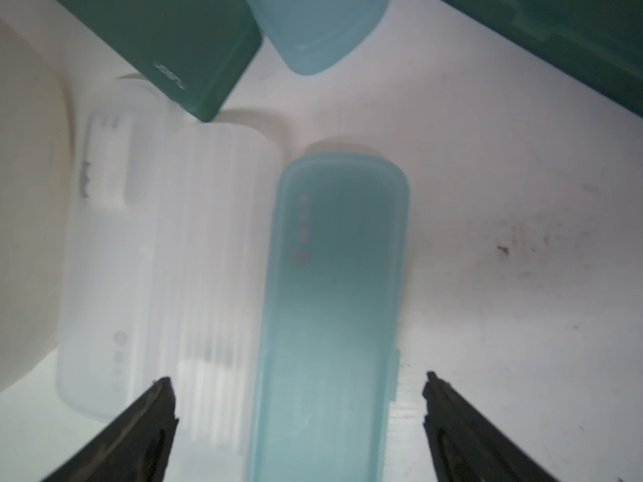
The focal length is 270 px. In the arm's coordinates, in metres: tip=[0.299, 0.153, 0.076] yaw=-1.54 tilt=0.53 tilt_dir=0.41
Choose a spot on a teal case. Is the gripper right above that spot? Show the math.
Teal case: at (334, 283)
Going straight down, the gripper lands at: (319, 333)
Gap right in the image: about 0.010 m
Gap up in the image: about 0.029 m
Image right, in the arm's axes = (cos(yaw), sin(yaw)) = (cos(-1.54), sin(-1.54)) = (0.031, -1.000)
Image up, in the arm's axes = (-sin(yaw), cos(yaw)) = (1.000, 0.031)
Move = gap right * image right + gap up * image up = 0.010 * (0.031, -1.000) + 0.029 * (1.000, 0.031) = (0.029, -0.009) m
Goal = tip + move = (0.299, 0.153) + (0.029, -0.009) = (0.328, 0.144) m
Distance to move = sqrt(0.029^2 + (-0.009)^2) = 0.030 m
Lined up (within 0.02 m)? 0.030 >= 0.02, so no
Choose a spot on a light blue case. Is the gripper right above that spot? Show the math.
Light blue case: at (315, 31)
Going straight down, the gripper lands at: (319, 333)
Gap right in the image: about -0.001 m
Gap up in the image: about 0.164 m
Image right, in the arm's axes = (cos(yaw), sin(yaw)) = (cos(-1.54), sin(-1.54)) = (0.031, -1.000)
Image up, in the arm's axes = (-sin(yaw), cos(yaw)) = (1.000, 0.031)
Move = gap right * image right + gap up * image up = -0.001 * (0.031, -1.000) + 0.164 * (1.000, 0.031) = (0.164, 0.006) m
Goal = tip + move = (0.299, 0.153) + (0.164, 0.006) = (0.463, 0.159) m
Distance to move = sqrt(0.164^2 + 0.006^2) = 0.164 m
Lined up (within 0.02 m)? 0.164 >= 0.02, so no
